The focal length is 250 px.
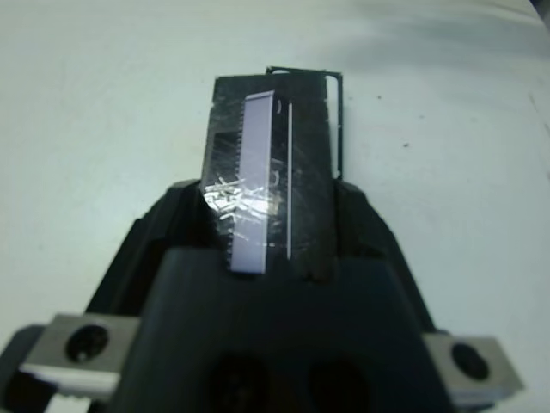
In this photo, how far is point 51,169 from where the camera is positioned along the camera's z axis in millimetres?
168

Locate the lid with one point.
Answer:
(267, 164)

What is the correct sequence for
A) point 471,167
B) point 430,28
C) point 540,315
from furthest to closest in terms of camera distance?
point 430,28 → point 471,167 → point 540,315

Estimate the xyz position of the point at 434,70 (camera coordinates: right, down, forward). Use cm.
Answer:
(13.7, -10.9, 19.9)

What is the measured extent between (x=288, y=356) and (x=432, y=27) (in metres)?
0.300

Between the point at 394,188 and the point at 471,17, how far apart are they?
0.219 metres

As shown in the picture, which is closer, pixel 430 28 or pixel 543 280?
pixel 543 280

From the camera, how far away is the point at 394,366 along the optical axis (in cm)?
4.1

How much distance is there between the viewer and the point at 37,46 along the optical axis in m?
0.227

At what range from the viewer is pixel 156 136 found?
0.582 feet

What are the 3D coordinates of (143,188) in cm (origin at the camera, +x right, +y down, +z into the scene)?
(-7.5, -1.3, 16.0)

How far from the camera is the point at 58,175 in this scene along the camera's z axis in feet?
0.544

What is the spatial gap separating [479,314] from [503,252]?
3.9cm

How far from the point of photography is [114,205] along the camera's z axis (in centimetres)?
15.6

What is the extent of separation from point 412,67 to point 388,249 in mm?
196

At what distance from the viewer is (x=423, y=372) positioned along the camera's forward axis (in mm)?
41

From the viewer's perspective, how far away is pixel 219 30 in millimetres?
227

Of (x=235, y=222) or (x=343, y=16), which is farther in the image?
(x=343, y=16)
